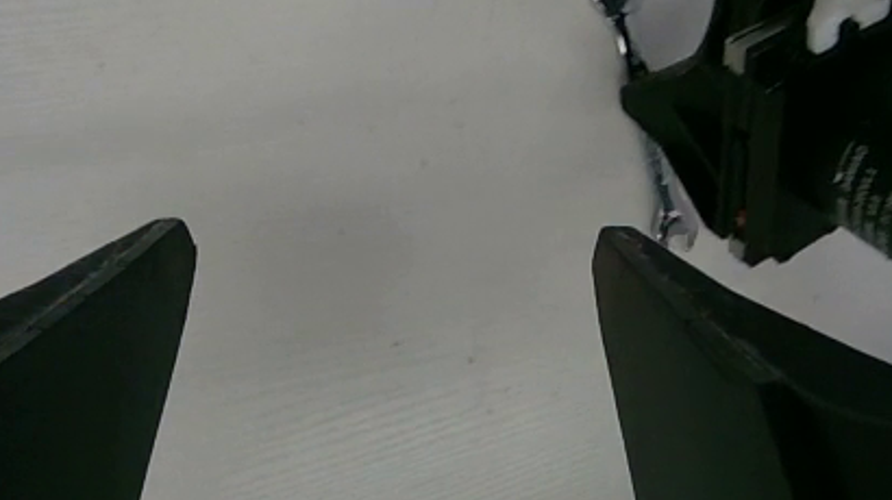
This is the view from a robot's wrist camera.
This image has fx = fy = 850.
1. Which way is the wrench at (629,33), left or right of the gripper jaws? Tell me briefly.
Confirmed: right.
2. How far in front of the end effector tip, along its axis, is the wrench at (629,33) (centimetres)? Tell me briefly.
Looks like 16.9 centimeters.
